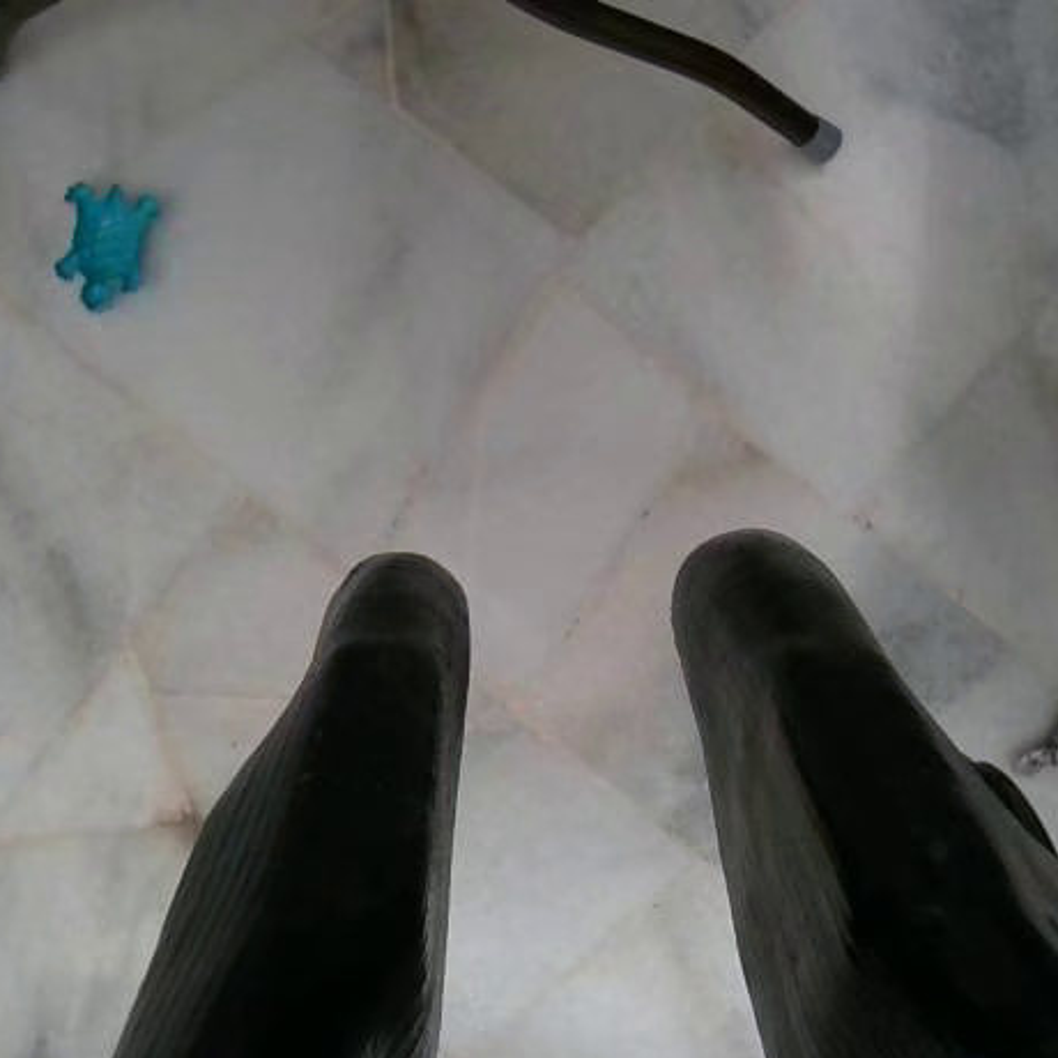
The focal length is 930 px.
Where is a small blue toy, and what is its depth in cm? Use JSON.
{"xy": [109, 240], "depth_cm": 69.1}
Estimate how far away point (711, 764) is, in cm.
9.5
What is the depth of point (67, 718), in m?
0.699
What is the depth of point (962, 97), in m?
0.649
